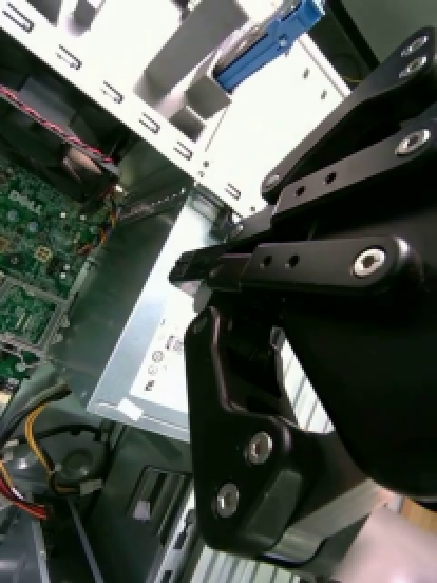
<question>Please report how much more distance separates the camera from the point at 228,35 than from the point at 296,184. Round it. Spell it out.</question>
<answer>Seven inches.</answer>
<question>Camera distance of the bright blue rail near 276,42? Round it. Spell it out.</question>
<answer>Twelve inches.</answer>
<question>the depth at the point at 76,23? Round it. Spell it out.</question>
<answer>Thirteen inches.</answer>
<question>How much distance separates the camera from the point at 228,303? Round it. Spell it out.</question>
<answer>Five inches.</answer>
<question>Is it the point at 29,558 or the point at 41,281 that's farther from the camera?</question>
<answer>The point at 41,281.</answer>
